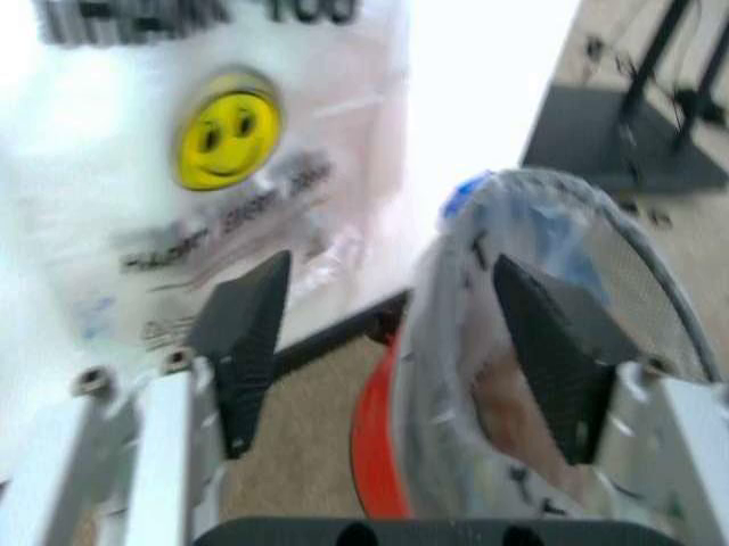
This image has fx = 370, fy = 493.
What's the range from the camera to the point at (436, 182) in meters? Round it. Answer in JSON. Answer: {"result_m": 0.57}
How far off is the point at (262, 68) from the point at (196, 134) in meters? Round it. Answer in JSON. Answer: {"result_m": 0.08}
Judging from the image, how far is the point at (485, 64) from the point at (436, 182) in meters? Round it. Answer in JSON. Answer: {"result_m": 0.14}
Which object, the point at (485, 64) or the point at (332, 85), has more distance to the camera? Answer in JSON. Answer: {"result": "point at (485, 64)"}
